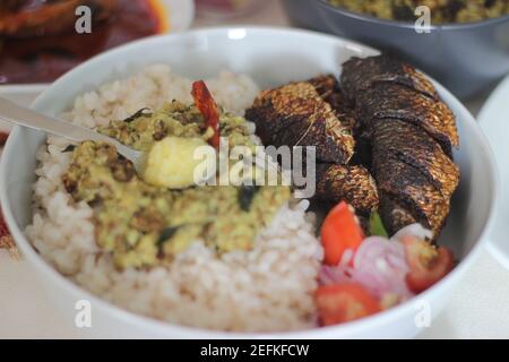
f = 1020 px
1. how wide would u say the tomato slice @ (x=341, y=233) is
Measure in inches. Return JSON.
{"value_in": 0.7}
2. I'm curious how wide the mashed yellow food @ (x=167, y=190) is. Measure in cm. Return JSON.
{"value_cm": 8.6}
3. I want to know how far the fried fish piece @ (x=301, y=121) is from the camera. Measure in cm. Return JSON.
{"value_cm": 45.4}
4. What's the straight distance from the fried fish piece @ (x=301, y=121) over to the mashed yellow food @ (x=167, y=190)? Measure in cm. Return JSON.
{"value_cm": 8.3}
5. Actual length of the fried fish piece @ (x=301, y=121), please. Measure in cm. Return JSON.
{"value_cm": 4.9}
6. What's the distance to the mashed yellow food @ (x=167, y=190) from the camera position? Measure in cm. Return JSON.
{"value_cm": 40.1}
